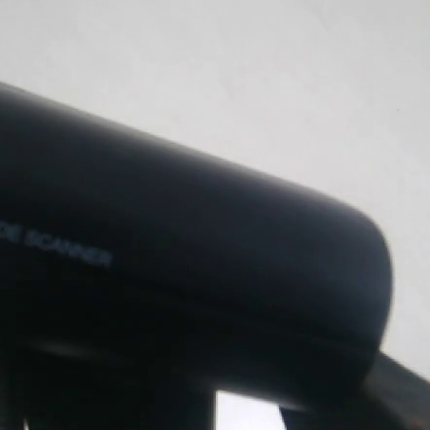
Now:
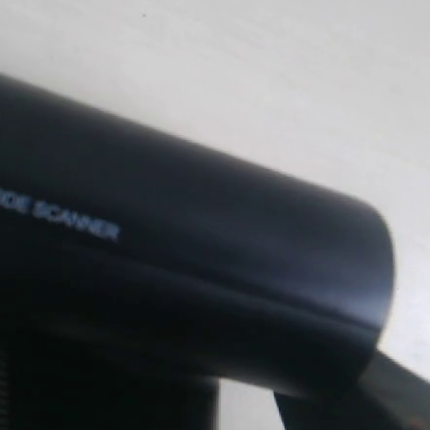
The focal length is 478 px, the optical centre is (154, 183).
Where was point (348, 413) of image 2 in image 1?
on the gripper
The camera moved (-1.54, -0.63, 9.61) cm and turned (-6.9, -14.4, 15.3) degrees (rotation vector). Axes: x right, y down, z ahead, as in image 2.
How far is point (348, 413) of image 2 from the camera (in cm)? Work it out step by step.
In image 1: it moves with the camera, so can't triangulate
Estimated depth ≈ 7.6 cm
